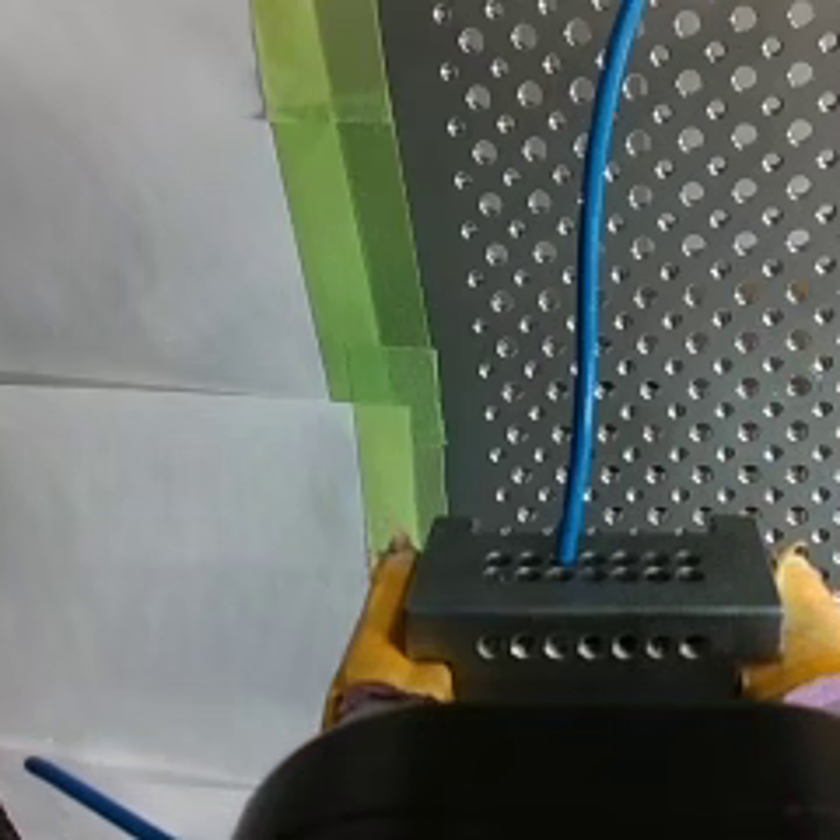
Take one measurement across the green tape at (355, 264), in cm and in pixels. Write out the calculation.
Physical span ~ 4.7 cm
Edges: (307, 277), (414, 259)
Apparent span = sqrt((414 - 307)**2 + (277 - 259)**2) = 109 px
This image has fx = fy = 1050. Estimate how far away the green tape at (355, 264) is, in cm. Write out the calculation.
Distance = focal length * physical span / apparent span = 1050 * 4.7 / 109 = 45.3 cm
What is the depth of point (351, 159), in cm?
41.9
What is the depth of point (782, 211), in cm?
40.2
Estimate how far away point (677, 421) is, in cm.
44.6
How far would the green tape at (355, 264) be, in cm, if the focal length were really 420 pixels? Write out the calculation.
Distance = focal length * physical span / apparent span = 420 * 4.7 / 109 = 18.1 cm
